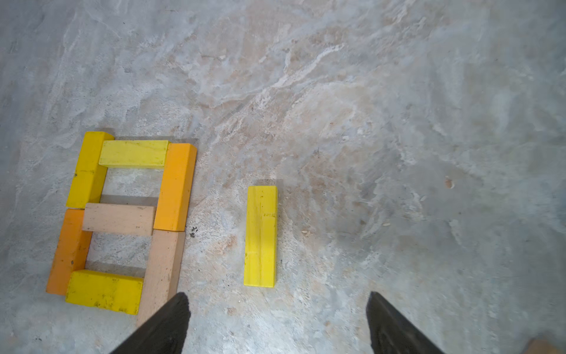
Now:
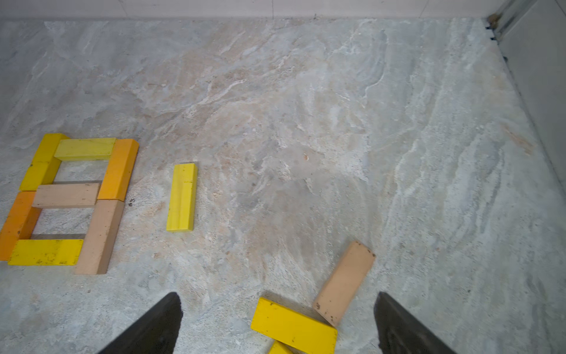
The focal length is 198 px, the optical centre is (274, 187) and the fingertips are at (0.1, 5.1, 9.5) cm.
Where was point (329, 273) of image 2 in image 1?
out of view
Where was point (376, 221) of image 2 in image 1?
out of view
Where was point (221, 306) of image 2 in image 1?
out of view
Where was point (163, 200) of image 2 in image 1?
[233, 233]
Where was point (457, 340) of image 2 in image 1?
out of view
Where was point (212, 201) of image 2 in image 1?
[301, 242]
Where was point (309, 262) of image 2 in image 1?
out of view
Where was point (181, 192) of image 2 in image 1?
[260, 231]
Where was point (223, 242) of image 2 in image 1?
[320, 306]
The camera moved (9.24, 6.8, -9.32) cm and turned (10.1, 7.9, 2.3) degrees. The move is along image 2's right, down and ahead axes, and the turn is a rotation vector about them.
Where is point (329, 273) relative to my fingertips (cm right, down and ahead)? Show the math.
Same point in image 1: out of view, so can't triangulate
Depth by eye ≈ 24.7 cm
Right of the camera ≈ 6.9 cm
Down from the camera ≈ 10.0 cm
Offset = (right, down, depth) − fingertips = (6.9, 10.0, 24.7) − (0.1, 5.1, 9.5) = (6.8, 4.9, 15.2) cm
Between the fingers? no
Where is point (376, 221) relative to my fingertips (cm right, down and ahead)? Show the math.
Same point in image 1: out of view, so can't triangulate
Depth by eye ≈ 26.5 cm
Right of the camera ≈ 13.7 cm
Down from the camera ≈ 4.2 cm
Offset = (right, down, depth) − fingertips = (13.7, 4.2, 26.5) − (0.1, 5.1, 9.5) = (13.6, -0.9, 17.0) cm
Between the fingers? no
